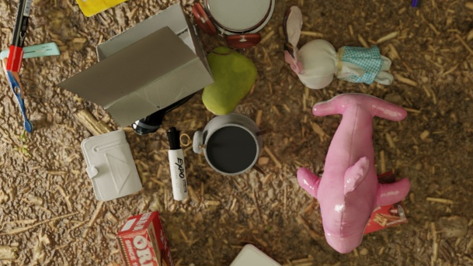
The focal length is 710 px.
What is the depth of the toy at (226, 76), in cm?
117.6
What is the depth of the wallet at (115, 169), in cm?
122.9
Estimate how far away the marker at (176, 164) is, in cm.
122.3
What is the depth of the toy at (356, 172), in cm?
114.1
